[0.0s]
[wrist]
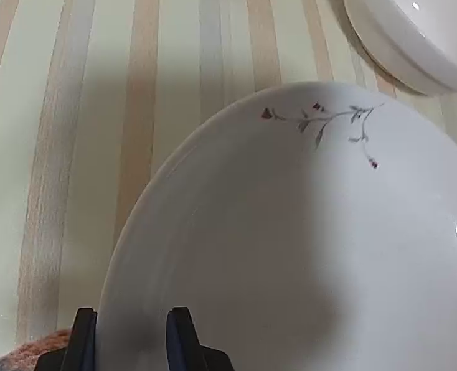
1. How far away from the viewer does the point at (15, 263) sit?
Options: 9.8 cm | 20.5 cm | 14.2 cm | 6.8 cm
14.2 cm
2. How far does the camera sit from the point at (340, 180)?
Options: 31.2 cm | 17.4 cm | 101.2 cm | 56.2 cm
17.4 cm
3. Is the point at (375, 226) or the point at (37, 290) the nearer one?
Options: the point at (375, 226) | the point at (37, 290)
the point at (37, 290)
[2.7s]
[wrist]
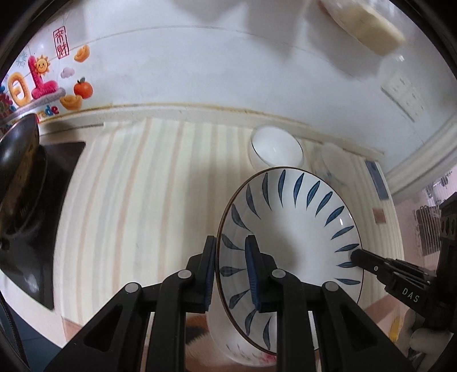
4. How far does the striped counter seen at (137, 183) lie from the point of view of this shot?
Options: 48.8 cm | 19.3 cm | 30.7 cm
30.7 cm
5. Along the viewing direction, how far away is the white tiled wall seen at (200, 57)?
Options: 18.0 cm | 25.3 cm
25.3 cm
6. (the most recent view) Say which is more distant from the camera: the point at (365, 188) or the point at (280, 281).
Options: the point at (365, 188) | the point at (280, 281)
the point at (365, 188)
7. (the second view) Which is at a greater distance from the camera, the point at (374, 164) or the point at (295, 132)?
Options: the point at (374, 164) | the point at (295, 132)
the point at (374, 164)
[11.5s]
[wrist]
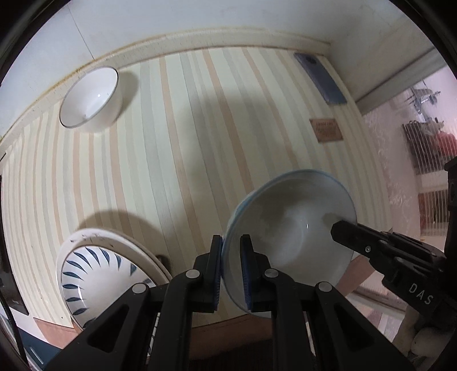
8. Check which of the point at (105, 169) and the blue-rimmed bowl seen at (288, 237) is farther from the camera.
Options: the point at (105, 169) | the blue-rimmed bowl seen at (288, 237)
the point at (105, 169)
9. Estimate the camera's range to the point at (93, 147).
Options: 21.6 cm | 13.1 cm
21.6 cm
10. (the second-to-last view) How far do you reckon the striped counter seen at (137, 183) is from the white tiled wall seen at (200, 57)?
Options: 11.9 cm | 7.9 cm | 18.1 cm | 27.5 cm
27.5 cm
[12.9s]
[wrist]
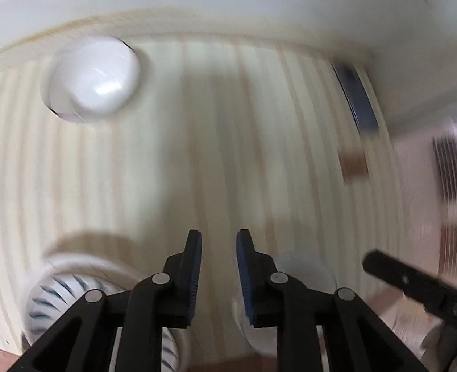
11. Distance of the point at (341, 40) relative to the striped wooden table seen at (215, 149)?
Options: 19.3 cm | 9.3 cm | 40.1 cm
40.1 cm
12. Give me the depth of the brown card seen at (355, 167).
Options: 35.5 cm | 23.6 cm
35.5 cm
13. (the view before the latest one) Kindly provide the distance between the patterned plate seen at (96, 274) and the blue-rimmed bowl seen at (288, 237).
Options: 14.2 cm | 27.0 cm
27.0 cm
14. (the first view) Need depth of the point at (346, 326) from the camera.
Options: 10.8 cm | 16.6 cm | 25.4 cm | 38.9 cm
16.6 cm
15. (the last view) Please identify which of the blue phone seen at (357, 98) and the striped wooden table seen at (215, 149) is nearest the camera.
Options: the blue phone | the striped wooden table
the striped wooden table
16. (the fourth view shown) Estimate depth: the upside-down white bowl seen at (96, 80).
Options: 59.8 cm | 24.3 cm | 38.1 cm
24.3 cm
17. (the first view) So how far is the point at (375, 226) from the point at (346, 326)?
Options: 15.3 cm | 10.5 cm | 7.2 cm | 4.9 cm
4.9 cm
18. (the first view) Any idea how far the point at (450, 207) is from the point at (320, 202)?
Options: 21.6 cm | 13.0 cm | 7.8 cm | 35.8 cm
7.8 cm
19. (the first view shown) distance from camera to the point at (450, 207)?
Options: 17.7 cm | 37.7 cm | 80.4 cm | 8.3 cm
17.7 cm
